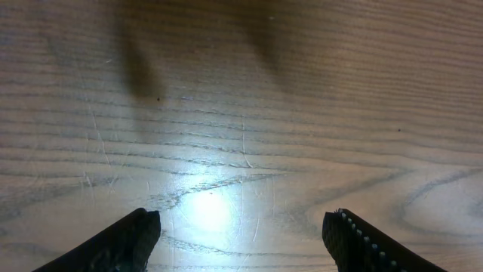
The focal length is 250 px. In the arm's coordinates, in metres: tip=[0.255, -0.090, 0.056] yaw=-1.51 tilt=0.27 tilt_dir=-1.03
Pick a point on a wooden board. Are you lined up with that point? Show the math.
Wooden board: at (244, 115)
Where the gripper would land: (216, 155)
Error right in the image ≈ 0.018 m
Error up in the image ≈ 0.026 m
Image right, in the arm's axes = (cos(yaw), sin(yaw)) = (cos(-1.51), sin(-1.51)) = (0.061, -0.998)
Image up, in the arm's axes = (-sin(yaw), cos(yaw)) = (0.998, 0.061)
Move = error right × image right + error up × image up = 0.018 × (0.061, -0.998) + 0.026 × (0.998, 0.061) = (0.027, -0.016) m
New position = tip + move = (0.255, -0.090) + (0.027, -0.016) = (0.282, -0.106) m
Length of the move = √(0.027² + (-0.016)²) = 0.031 m
Lined up (within 0.02 m)? 0.031 ≥ 0.02, so no
